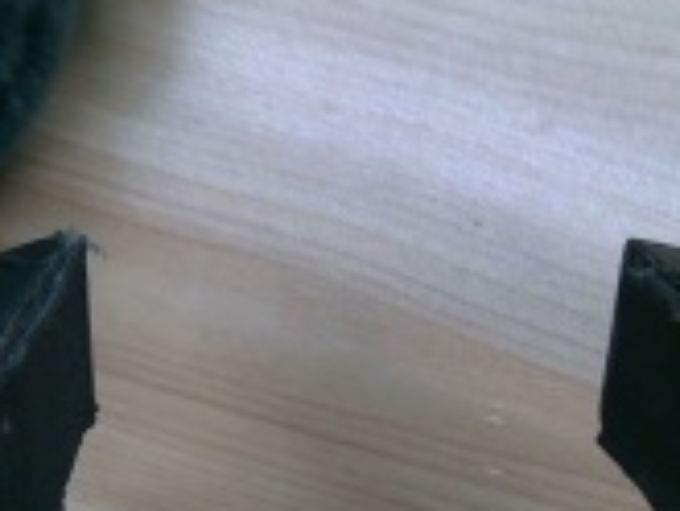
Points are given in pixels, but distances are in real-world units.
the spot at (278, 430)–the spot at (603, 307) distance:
2.3 in
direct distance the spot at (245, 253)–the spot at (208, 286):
0.3 in
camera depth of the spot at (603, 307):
6.0 in
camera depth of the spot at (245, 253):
5.9 in
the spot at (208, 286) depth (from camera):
5.8 in
